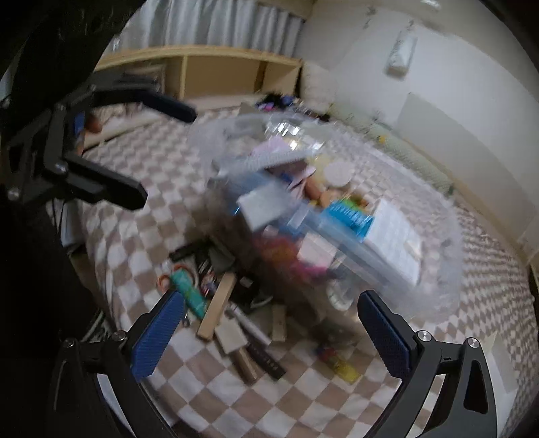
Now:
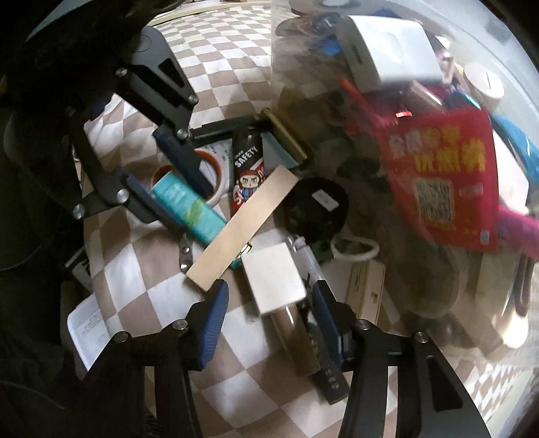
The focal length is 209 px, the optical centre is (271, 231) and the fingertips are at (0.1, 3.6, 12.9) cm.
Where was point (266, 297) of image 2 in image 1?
[228, 346]
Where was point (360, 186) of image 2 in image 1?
[263, 270]
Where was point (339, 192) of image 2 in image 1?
[253, 276]
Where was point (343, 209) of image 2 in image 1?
[256, 283]
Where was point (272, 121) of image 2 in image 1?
[213, 241]
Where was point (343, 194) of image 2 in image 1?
[255, 276]
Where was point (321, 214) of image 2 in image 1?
[245, 289]
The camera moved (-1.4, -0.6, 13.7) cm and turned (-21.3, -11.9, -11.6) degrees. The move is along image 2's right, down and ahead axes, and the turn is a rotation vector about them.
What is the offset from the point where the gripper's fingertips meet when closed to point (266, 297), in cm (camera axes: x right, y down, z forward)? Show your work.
In image 1: (228, 346)
Lens distortion: too large to triangulate
Depth ≈ 12.5 cm
Right of the camera ≈ -0.3 cm
Down from the camera ≈ 4.1 cm
Offset = (right, down, depth) - fingertips = (-0.3, 4.1, 12.5) - (0.1, 3.6, 12.9) = (-0.4, 0.5, -0.4) cm
If I closed now, would that point be between the fingertips? yes
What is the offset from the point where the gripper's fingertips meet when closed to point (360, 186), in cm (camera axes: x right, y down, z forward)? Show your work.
In image 1: (263, 270)
Lens distortion: too large to triangulate
Depth ≈ 15.6 cm
Right of the camera ≈ 7.2 cm
Down from the camera ≈ -3.7 cm
Offset = (right, down, depth) - fingertips = (7.2, -3.7, 15.6) - (0.1, 3.6, 12.9) = (7.1, -7.3, 2.7) cm
If I closed now, would that point be between the fingertips? no
